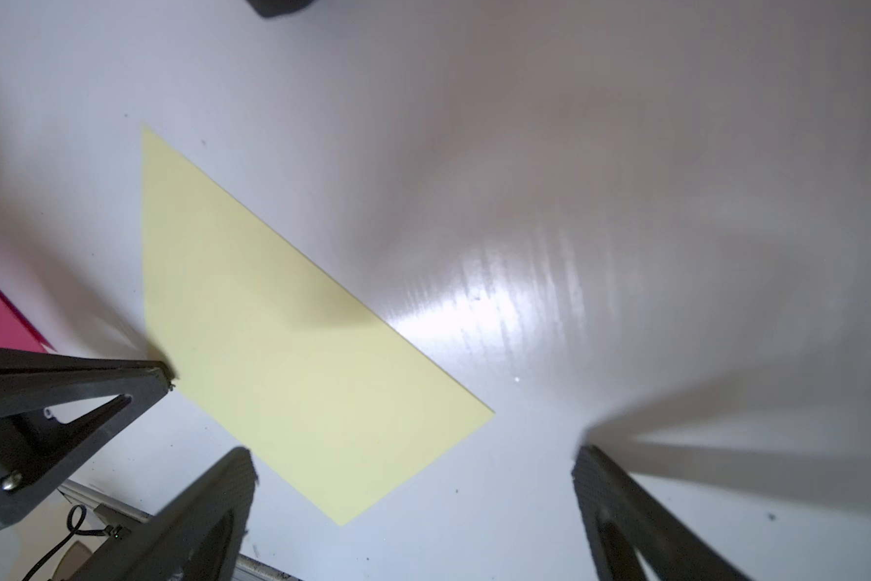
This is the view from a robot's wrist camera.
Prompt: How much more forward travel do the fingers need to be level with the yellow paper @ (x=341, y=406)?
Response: Roughly 33 millimeters.

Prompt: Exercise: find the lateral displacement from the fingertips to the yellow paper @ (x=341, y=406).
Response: 27 millimeters left.

